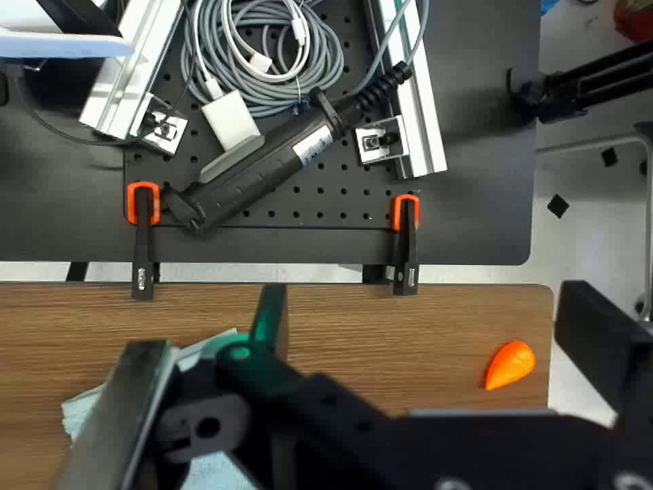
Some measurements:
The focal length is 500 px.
> Depth reading at the spot at 81,396?
47.8 centimeters
> how far between the black desk near 471,224 and the spot at 81,396
44.2 centimeters
> Along the viewing direction, how far away is the black desk near 471,224?
57.5 centimeters
> need distance the spot at 437,244 to the spot at 305,175
17.2 centimeters
> Between the spot at 474,84 and the spot at 475,346, what's the distance?
30.5 centimeters
